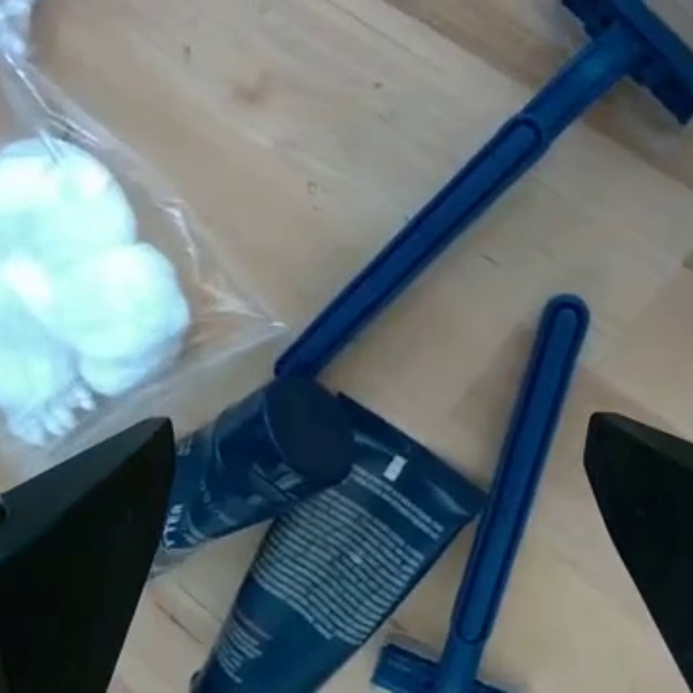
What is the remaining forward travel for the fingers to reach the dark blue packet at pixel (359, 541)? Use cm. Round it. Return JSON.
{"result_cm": 4}

